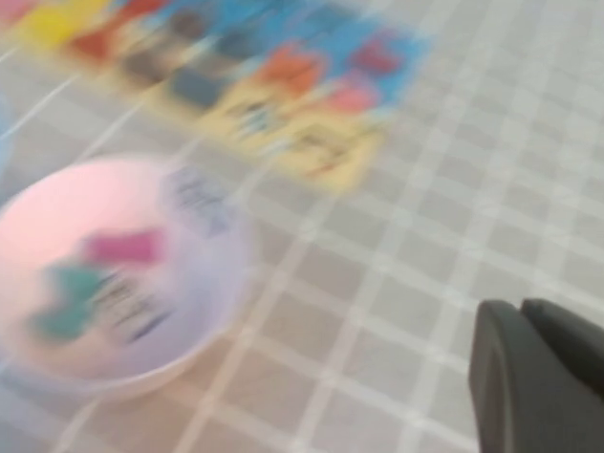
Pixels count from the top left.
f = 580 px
Between point (x=19, y=324) and point (x=572, y=159), the nearer to the camera turns out to be point (x=19, y=324).
The distance from the camera to point (x=529, y=137) minus the distance to the pink bowl @ (x=34, y=234) comes out to 5.8 in.
The vector from the pink bowl @ (x=34, y=234) to point (x=388, y=118) has a length of 10.0 in.
From the viewpoint of this photo, point (x=574, y=357) is 3.5 in away.
The depth at point (x=154, y=33) is 17.2 in.
